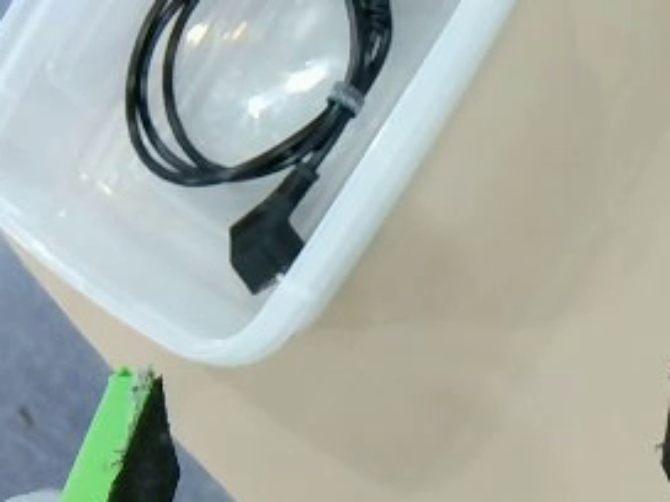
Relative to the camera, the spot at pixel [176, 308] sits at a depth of 433 millimetres.
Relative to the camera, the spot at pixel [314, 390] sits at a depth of 476 millimetres.
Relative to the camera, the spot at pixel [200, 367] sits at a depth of 494 millimetres.
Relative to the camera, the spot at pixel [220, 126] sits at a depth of 500 millimetres.
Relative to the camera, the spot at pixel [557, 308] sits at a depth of 448 millimetres.
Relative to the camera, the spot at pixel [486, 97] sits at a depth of 473 millimetres.
